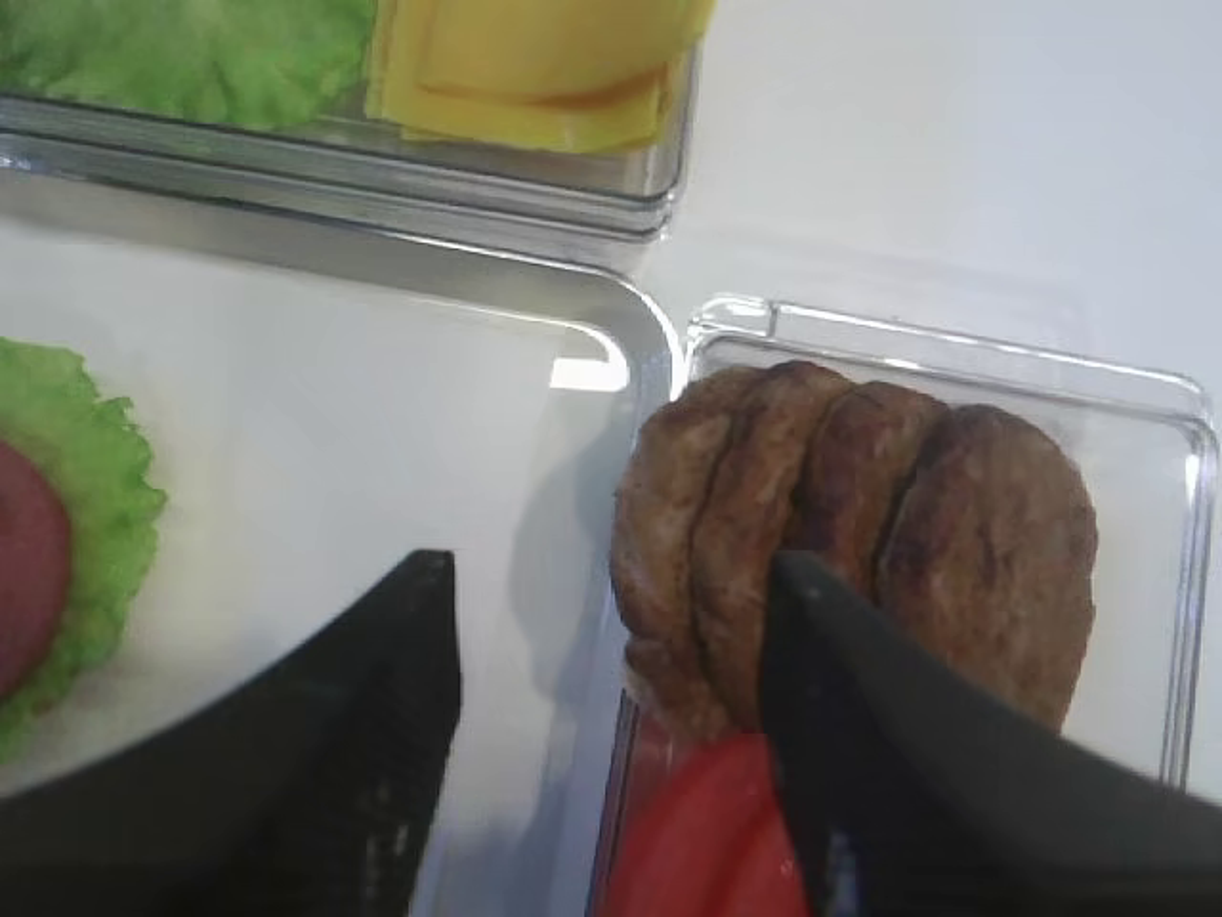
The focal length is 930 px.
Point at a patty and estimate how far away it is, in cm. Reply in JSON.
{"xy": [739, 530], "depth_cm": 20.8}
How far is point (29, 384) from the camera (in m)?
0.25
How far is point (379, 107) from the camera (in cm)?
25.2
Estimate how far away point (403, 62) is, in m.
0.26
